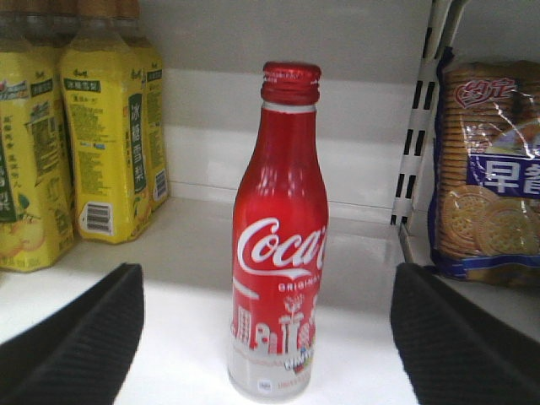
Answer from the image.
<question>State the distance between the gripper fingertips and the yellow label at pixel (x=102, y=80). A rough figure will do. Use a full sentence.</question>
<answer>Distance from the claw tips to the yellow label at pixel (x=102, y=80) is estimated at 0.29 m.</answer>
